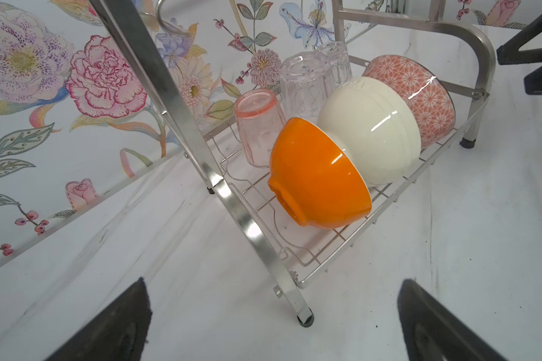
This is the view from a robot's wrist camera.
The axial distance from the jaws to the cream bowl @ (367,120) is 6.3 inches.
Centering the tool tip on the orange bowl @ (319,188) calls for a sideways translation of 1.6 inches right.
To reach the cream bowl @ (367,120), the hand has to go right.
In the tool frame, the up-or-down offset from the tool line to the cream bowl @ (367,120) is 0.2 inches up.
In camera coordinates, the translucent pink tumbler @ (259,112) has a depth of 12.2 inches.
The fingertips would draw even with the orange bowl @ (319,188) after a forward move of 4.7 inches.
Seen from the wrist camera, the translucent pink tumbler @ (259,112) is offset from the fingertips by 0.6 inches left.
